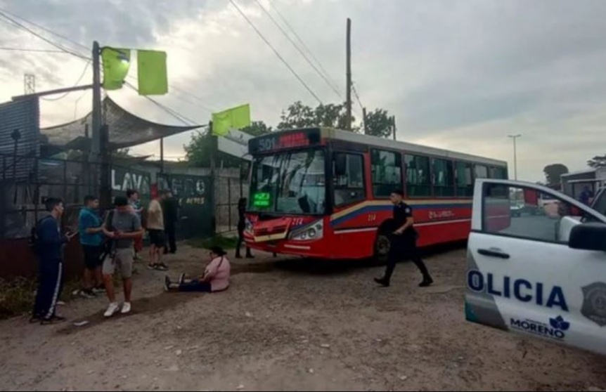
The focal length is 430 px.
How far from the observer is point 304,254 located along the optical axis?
308 inches

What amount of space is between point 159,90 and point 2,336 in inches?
225

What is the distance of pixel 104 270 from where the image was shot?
222 inches

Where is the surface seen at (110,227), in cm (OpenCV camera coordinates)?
(-261, 42, 575)

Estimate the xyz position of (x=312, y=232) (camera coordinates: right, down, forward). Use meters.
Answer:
(0.17, 0.67, 7.71)

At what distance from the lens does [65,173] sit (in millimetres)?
8445

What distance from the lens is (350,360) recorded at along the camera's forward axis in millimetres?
4008

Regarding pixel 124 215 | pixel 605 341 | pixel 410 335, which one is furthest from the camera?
pixel 124 215

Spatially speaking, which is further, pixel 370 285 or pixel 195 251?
pixel 195 251

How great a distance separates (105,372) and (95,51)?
7512 mm

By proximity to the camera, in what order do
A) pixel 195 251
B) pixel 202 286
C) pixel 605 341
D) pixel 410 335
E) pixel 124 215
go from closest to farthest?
1. pixel 605 341
2. pixel 410 335
3. pixel 124 215
4. pixel 202 286
5. pixel 195 251

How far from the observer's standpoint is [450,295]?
6.59 m

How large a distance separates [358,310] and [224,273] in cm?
242

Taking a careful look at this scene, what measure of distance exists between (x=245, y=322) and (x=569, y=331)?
3.45 metres

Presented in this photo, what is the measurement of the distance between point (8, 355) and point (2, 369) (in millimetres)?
391

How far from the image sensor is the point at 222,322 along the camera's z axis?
5293 mm

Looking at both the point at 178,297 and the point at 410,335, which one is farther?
the point at 178,297

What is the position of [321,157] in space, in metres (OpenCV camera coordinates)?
(0.35, -0.72, 7.90)

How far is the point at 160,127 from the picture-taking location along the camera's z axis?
481 inches

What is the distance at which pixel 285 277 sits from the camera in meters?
8.22

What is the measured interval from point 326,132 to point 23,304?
5532 millimetres

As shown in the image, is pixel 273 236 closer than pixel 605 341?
No

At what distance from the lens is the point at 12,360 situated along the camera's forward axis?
4.40 m
